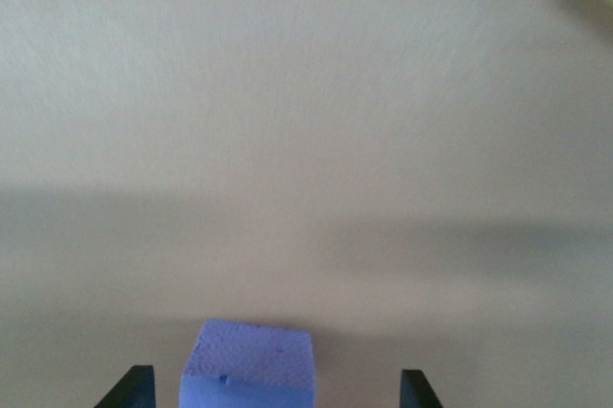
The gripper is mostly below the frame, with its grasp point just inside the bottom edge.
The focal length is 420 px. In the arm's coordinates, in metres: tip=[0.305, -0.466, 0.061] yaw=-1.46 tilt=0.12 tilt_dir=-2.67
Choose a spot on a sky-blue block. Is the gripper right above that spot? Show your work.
Sky-blue block: pixel (247, 399)
Spot straight below the gripper: (279, 351)
Error right in the image ≈ -0.013 m
Error up in the image ≈ -0.012 m
Image right, in the arm's axes = (cos(yaw), sin(yaw)) = (cos(-1.46), sin(-1.46)) = (0.111, -0.994)
Image up, in the arm's axes = (-sin(yaw), cos(yaw)) = (0.994, 0.111)
Move = error right × image right + error up × image up = -0.013 × (0.111, -0.994) + (-0.012) × (0.994, 0.111) = (-0.013, 0.012) m
Target = tip + move = (0.305, -0.466) + (-0.013, 0.012) = (0.292, -0.454) m
Distance to move = √((-0.013)² + 0.012²) = 0.018 m
Lined up (within 0.02 m)? 0.018 < 0.02, so yes
